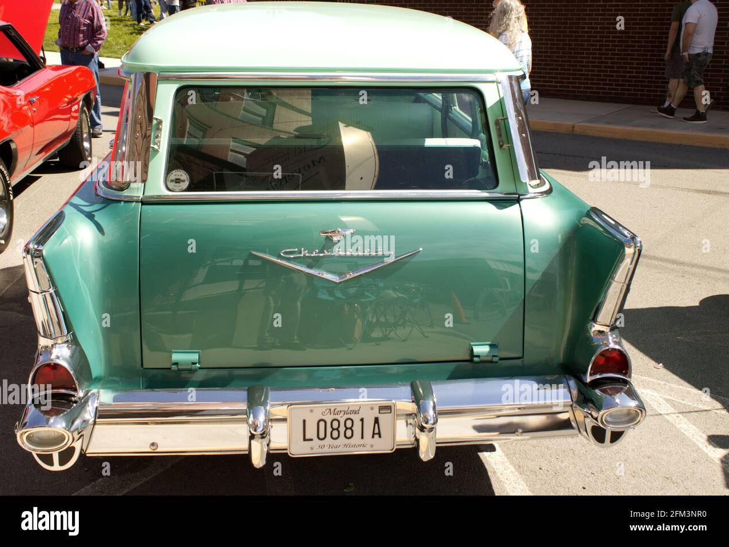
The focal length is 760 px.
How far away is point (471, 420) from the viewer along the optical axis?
2.86 meters

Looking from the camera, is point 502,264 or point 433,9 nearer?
point 502,264

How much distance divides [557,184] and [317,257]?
1.47 m

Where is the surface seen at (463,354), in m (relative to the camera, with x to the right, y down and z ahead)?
(0.40, 0.32, 3.04)

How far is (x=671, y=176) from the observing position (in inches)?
355

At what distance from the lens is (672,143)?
10.9 metres

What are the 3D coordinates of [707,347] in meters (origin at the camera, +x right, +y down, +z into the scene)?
(2.18, 0.47, 4.83)

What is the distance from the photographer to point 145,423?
276 cm

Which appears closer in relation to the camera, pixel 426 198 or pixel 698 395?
pixel 426 198

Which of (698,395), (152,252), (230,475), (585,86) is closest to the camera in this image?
(152,252)

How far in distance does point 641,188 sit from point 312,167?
6.25 m

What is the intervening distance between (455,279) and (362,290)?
367 mm

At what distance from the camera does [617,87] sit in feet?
44.9

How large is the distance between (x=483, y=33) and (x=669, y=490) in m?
2.26

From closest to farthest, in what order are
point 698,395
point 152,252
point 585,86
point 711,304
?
point 152,252
point 698,395
point 711,304
point 585,86

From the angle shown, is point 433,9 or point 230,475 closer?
point 230,475

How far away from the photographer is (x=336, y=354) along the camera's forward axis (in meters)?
2.97

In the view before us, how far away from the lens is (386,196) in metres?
3.04

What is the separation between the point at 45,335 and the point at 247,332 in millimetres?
733

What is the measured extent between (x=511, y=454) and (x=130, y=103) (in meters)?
2.36

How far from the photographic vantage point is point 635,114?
41.1 ft

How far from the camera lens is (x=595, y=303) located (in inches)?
118

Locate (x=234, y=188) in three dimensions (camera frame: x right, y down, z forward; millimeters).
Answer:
(-539, -353, 3150)
